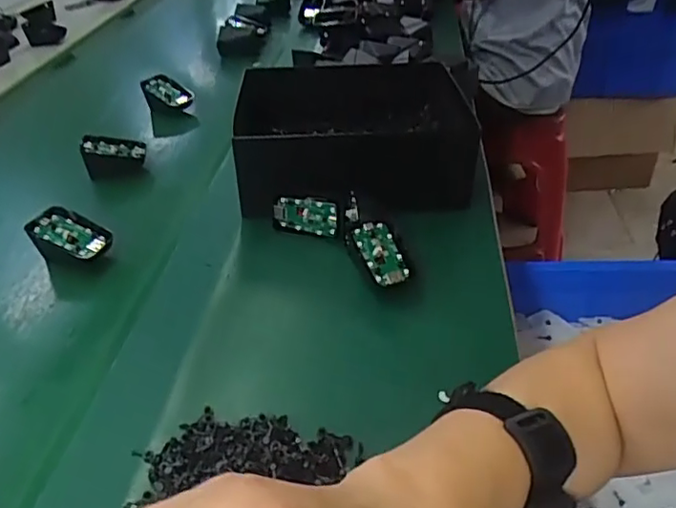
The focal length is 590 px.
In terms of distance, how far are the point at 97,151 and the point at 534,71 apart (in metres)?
0.780

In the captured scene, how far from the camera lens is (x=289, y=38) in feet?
3.528

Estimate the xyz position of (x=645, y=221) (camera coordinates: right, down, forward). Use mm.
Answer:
(838, -90, 1608)

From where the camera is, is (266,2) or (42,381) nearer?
(42,381)

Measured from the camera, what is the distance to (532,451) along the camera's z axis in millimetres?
280

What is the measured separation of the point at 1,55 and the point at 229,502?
3.049 ft

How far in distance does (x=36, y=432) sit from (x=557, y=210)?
1380 millimetres

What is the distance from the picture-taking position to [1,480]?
38.6 cm

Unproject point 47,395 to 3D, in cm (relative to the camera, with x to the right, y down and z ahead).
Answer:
(-21.0, 10.2, 42.7)

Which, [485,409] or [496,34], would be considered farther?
[496,34]

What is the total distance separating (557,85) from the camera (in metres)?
1.143

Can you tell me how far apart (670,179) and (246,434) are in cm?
152.8

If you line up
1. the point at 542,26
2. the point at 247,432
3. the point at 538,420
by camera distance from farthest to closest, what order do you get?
the point at 542,26, the point at 247,432, the point at 538,420

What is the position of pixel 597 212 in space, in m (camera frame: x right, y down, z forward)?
(0.748, -0.120, 1.704)

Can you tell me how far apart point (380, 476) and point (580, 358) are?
142mm

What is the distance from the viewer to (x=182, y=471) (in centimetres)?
35.6

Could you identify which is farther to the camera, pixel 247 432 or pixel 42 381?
pixel 42 381

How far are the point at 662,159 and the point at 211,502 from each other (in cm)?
164.9

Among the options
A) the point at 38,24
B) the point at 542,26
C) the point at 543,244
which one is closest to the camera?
the point at 38,24

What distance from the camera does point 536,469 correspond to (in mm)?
279

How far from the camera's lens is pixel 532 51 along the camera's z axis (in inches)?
43.54

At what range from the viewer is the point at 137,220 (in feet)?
2.469

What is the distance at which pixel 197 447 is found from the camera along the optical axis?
1.213 feet
